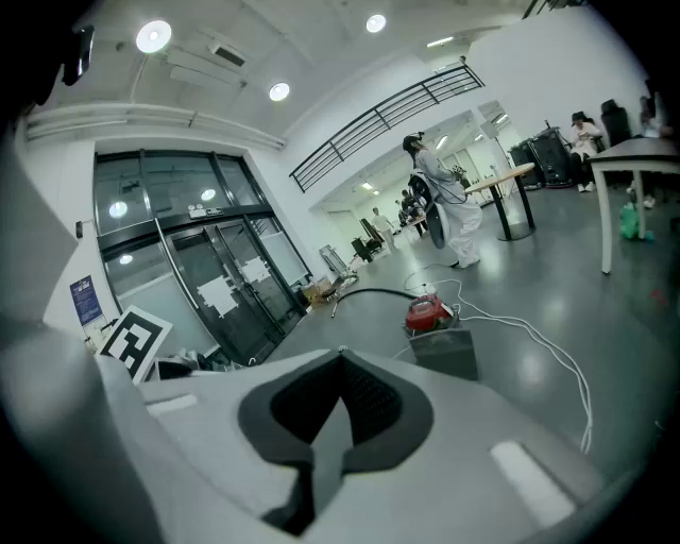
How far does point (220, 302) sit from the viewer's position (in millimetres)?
2067

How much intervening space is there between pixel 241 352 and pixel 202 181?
3.480 m

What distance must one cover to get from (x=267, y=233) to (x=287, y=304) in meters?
1.780

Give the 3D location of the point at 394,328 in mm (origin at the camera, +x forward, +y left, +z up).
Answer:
(1446, -518, -561)

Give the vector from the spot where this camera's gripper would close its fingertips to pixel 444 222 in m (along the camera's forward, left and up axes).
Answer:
(1.236, -0.997, 0.508)

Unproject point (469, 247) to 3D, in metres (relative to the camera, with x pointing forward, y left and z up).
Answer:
(1.508, -1.435, 0.261)

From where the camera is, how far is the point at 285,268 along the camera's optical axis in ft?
11.587

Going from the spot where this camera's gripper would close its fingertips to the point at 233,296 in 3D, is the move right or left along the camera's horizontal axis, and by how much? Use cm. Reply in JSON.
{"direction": "left", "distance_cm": 170.2}

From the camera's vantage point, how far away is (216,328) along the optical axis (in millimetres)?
1866

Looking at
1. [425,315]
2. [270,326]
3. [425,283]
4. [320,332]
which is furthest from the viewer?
[270,326]

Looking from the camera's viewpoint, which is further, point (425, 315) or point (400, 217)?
point (400, 217)

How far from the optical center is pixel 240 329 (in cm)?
216.3

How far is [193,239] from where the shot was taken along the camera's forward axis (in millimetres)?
2018

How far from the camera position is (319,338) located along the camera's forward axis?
207.2 cm

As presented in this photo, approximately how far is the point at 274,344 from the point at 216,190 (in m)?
3.404

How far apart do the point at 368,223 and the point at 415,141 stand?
22.035ft

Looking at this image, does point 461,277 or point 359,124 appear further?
point 359,124

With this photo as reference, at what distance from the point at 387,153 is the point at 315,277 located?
3.855m

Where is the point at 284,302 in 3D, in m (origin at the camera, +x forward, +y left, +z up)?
(3.066, 1.121, -0.636)

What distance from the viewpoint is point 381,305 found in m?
2.013

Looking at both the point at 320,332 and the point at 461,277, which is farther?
the point at 320,332

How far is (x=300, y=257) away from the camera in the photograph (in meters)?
4.003

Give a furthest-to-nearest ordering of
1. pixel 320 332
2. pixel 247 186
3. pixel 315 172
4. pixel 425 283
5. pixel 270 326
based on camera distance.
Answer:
pixel 315 172
pixel 247 186
pixel 270 326
pixel 320 332
pixel 425 283

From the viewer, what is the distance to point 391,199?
289.23 inches

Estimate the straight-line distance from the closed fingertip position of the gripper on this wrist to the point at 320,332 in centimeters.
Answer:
229.5

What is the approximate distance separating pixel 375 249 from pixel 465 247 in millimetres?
5551

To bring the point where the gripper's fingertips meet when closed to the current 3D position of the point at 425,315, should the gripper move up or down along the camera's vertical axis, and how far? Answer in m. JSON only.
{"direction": "down", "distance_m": 0.172}
